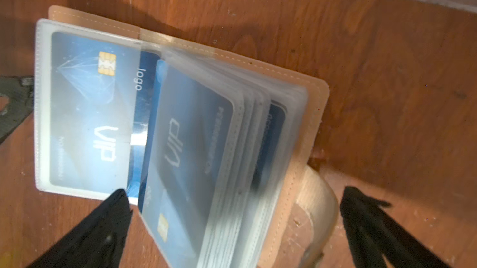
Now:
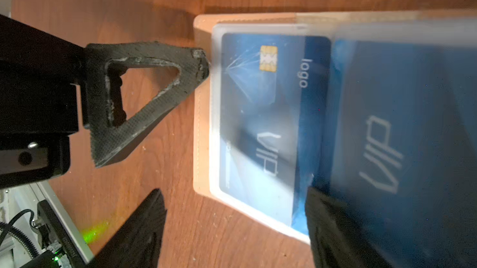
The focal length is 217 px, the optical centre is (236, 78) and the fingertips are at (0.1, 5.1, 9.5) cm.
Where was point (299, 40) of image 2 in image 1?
[135, 52]
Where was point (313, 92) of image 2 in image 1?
[145, 95]
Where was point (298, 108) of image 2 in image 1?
[133, 106]
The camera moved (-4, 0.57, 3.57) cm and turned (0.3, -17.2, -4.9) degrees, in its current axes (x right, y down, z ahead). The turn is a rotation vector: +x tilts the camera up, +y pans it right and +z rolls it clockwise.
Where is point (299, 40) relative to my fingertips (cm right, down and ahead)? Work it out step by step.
Match in image 1: (135, 52)
Lens distortion: small
Corrected for the turn = (135, 52) rotated by (-0.3, 17.2, 4.9) degrees = (209, 50)
Shift in x = 209 - 299 = -90 px
Pixels from centre = 209 - 236 = -27 px
Depth = (focal length · move right - pixels from centre · move ahead) / shift = (217 · (-4) - (-27) · 3.57) / (-90) = (-868 - (-96.39)) / (-90) = -771.61 / (-90) = 8.6 cm
Right of the camera = (x - centre x) · depth / focal length = (299 - 236) · 8.6 / 217 = 2.5 cm
Down from the camera = (y - centre y) · depth / focal length = (40 - 78) · 8.6 / 217 = -1.5 cm
From the fingertips = (right, down, depth) - fingertips = (2.5, -1.5, 8.6) - (0.1, 5.1, 9.5) = (2.4, -6.6, -0.9) cm
Between the fingers? no
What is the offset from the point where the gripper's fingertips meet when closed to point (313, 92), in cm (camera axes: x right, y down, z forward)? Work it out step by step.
Match in image 1: (145, 95)
Lens distortion: small
Corrected for the turn = (145, 95) rotated by (-0.3, 17.2, 4.9) degrees = (214, 90)
Shift in x = 214 - 313 = -99 px
Pixels from centre = 214 - 236 = -22 px
Depth = (focal length · move right - pixels from centre · move ahead) / shift = (217 · (-4) - (-22) · 3.57) / (-99) = (-868 - (-78.54)) / (-99) = -789.46 / (-99) = 8.0 cm
Right of the camera = (x - centre x) · depth / focal length = (313 - 236) · 8.0 / 217 = 2.8 cm
Down from the camera = (y - centre y) · depth / focal length = (92 - 78) · 8.0 / 217 = 0.5 cm
From the fingertips = (right, down, depth) - fingertips = (2.8, 0.5, 8.0) - (0.1, 5.1, 9.5) = (2.7, -4.6, -1.5) cm
Between the fingers? no
